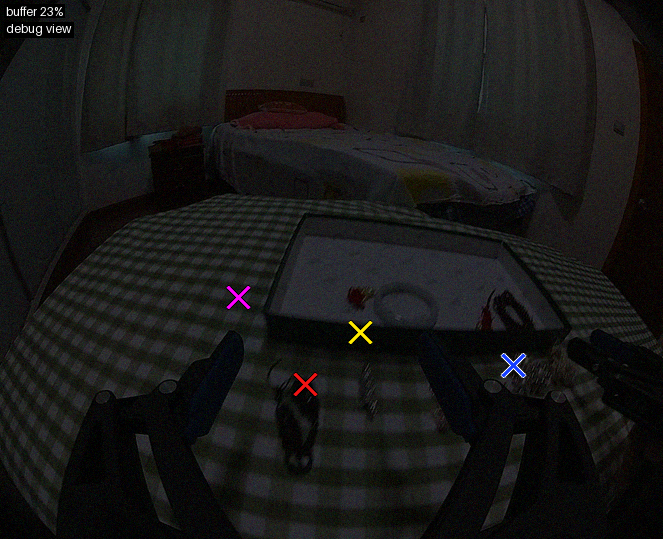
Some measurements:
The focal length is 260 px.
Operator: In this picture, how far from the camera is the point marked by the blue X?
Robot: 185 millimetres
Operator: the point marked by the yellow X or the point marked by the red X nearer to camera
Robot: the point marked by the red X
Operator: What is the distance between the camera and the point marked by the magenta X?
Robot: 253 millimetres
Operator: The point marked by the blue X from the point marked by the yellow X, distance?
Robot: 157 millimetres
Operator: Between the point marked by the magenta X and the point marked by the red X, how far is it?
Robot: 129 millimetres
